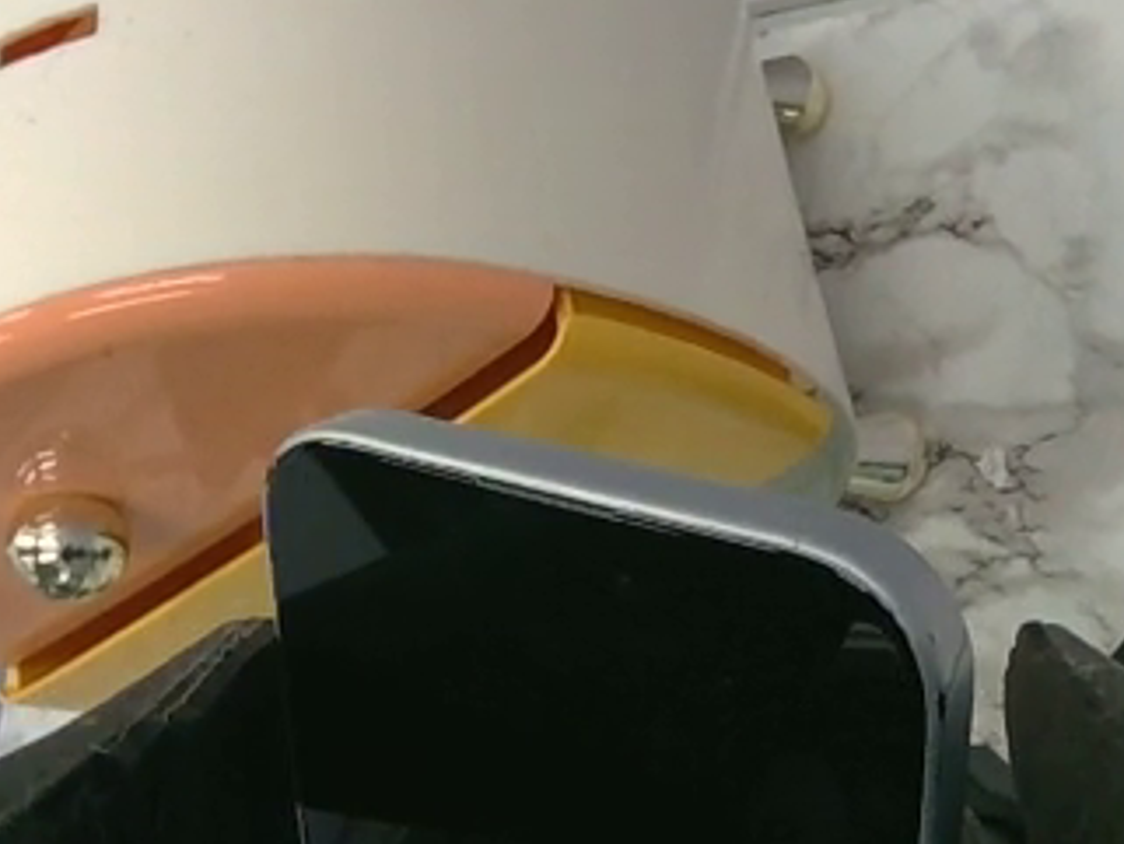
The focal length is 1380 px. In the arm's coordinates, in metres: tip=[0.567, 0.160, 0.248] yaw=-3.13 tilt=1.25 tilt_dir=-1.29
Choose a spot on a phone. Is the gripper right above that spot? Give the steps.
Phone: pixel (635, 719)
Going straight down, the gripper lands at: (657, 655)
Offset right in the image ≈ 0.022 m
Offset up in the image ≈ -0.011 m
Image right, in the arm's axes = (cos(yaw), sin(yaw)) = (cos(-3.13), sin(-3.13)) = (-1.000, -0.012)
Image up, in the arm's axes = (-sin(yaw), cos(yaw)) = (0.012, -1.000)
Move = offset right × image right + offset up × image up = 0.022 × (-1.000, -0.012) + (-0.011) × (0.012, -1.000) = (-0.022, 0.011) m
Target = tip + move = (0.567, 0.160) + (-0.022, 0.011) = (0.545, 0.171) m
Length of the move = √((-0.022)² + 0.011²) = 0.025 m
Lined up (within 0.02 m)? 0.025 ≥ 0.02, so no
